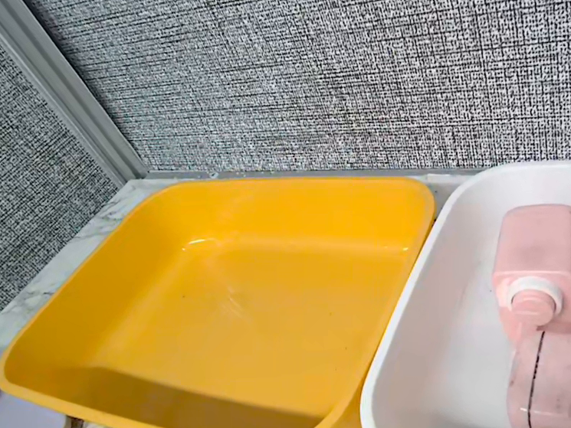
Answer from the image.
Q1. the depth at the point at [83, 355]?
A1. Approximately 0.563 m.

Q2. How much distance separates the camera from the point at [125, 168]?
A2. Approximately 0.934 m.

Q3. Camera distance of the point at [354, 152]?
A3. Approximately 0.658 m.

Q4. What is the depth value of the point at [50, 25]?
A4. Approximately 0.847 m.

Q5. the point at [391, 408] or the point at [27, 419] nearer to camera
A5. The point at [391, 408].

